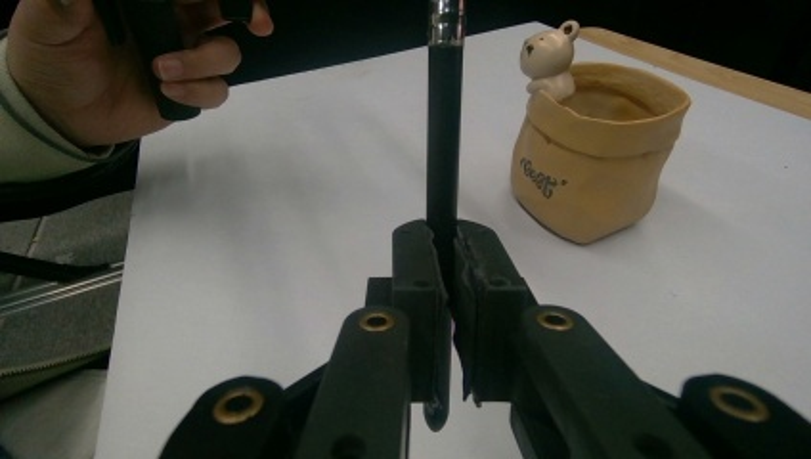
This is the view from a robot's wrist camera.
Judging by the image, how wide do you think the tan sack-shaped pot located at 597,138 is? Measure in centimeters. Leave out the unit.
7.5
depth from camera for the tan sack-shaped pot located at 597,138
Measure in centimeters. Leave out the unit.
19.6
